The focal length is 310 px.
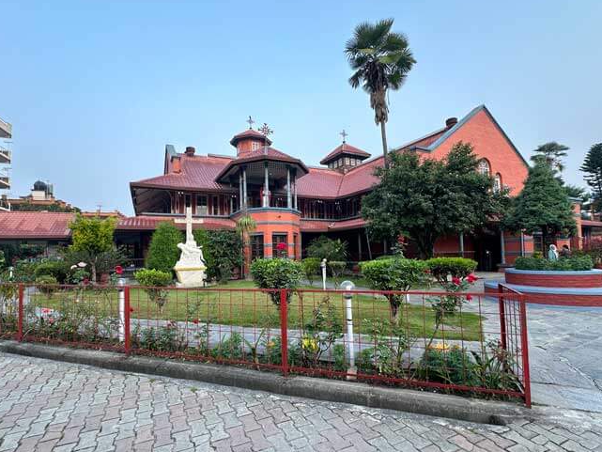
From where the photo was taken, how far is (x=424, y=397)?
3.00 metres

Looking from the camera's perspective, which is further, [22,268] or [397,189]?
[397,189]

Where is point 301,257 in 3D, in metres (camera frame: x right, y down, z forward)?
(0.04, 2.11, 20.24)

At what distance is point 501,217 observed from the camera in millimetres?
14353

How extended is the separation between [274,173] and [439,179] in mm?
9522

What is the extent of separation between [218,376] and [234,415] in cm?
83

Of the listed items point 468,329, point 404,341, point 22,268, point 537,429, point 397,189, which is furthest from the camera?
point 397,189

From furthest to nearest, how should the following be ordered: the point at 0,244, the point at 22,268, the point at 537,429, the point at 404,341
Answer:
the point at 0,244 → the point at 22,268 → the point at 404,341 → the point at 537,429

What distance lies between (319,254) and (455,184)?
22.1ft

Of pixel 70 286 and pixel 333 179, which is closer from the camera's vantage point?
pixel 70 286

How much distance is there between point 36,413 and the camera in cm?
294

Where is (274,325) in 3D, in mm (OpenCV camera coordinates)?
(-452, 1701, 5228)

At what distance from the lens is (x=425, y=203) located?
42.5ft

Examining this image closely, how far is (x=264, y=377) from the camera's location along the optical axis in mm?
3524

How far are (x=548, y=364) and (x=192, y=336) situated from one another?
492cm

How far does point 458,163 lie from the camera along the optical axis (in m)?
13.8

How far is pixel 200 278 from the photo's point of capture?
13746 mm

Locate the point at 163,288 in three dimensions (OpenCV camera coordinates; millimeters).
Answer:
(-1926, 889, 4281)

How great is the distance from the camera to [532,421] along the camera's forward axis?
279 centimetres

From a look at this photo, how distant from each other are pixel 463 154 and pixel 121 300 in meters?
14.2

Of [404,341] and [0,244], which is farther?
[0,244]

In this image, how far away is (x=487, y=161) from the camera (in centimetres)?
2152

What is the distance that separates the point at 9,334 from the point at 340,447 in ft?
19.8
